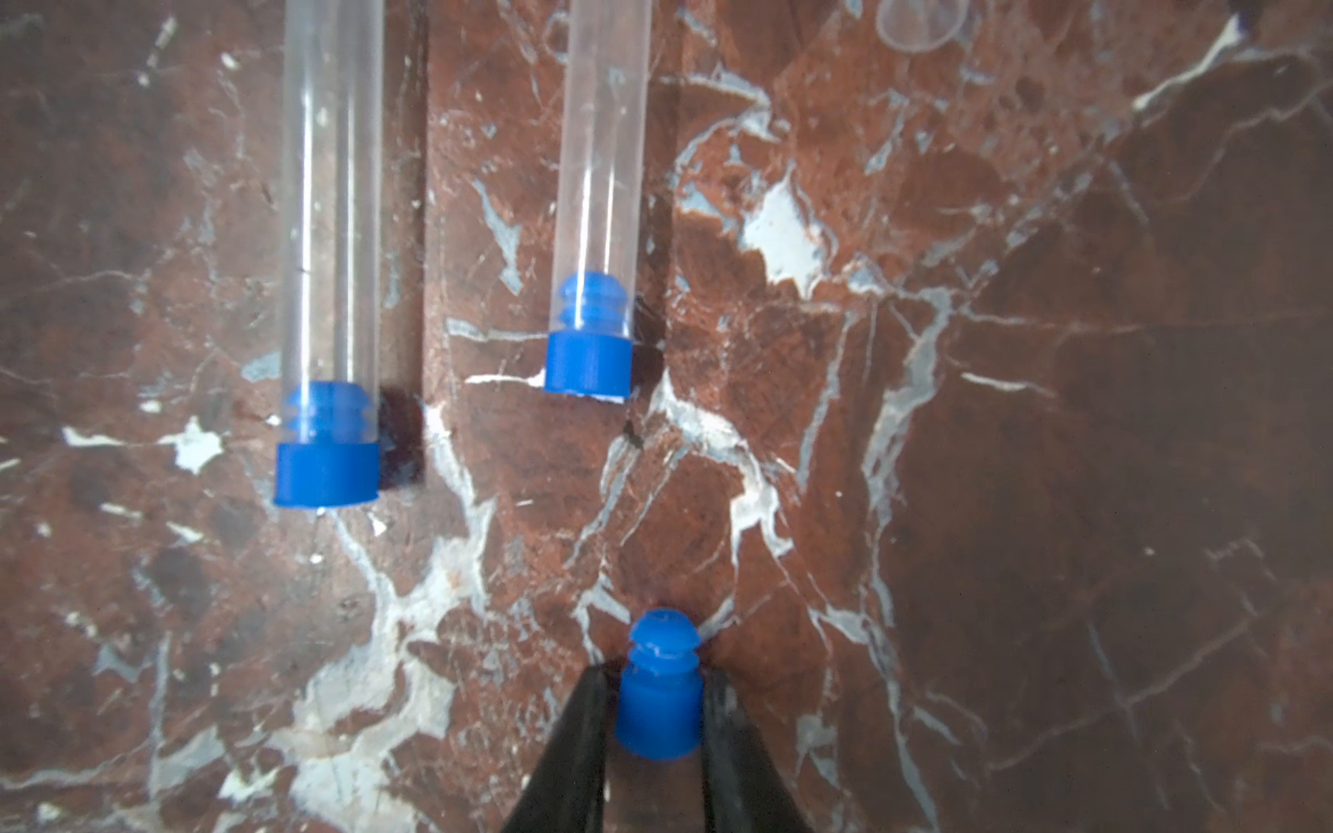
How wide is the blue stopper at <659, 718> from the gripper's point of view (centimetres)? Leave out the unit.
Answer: 1.5
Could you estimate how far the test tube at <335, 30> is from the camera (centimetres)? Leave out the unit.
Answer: 8.9
